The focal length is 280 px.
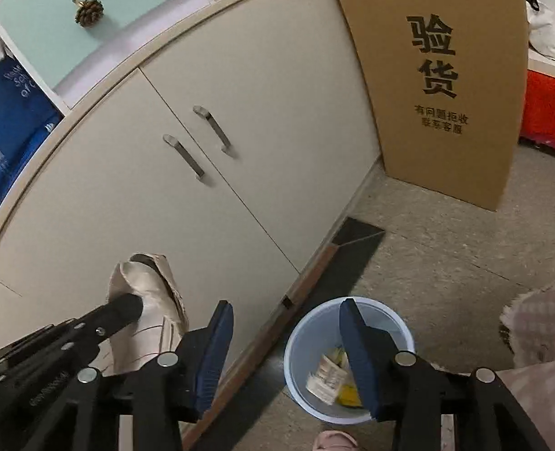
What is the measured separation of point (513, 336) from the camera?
26.3 cm

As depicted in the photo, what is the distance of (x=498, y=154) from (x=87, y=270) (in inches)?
38.08

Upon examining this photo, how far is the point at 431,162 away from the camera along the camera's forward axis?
77.7 centimetres

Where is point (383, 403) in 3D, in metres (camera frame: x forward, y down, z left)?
(0.059, 0.047, -0.028)

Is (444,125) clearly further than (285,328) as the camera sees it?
No

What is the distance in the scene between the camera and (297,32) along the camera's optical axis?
1.647 feet

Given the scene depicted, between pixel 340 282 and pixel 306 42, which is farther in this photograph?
pixel 340 282

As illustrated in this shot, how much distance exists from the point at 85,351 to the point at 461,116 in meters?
0.818

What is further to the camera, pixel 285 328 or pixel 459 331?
pixel 285 328

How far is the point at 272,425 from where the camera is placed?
0.653 meters

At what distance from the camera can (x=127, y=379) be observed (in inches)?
2.64

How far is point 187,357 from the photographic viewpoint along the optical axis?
0.260 feet

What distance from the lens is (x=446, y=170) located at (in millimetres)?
758

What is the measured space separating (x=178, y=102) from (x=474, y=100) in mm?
655

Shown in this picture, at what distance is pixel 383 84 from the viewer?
2.179ft

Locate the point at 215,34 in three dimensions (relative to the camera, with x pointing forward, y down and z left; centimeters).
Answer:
(38.7, -32.4, 10.8)

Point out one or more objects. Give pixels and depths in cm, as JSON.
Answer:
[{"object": "white cabinet", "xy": [239, 146], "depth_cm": 51.4}, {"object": "light blue bin", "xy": [300, 392], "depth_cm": 47.6}, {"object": "beige paper", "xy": [148, 278], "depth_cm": 16.3}, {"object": "tall cardboard box", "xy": [443, 92], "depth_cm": 55.8}]

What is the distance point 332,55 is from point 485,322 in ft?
2.649
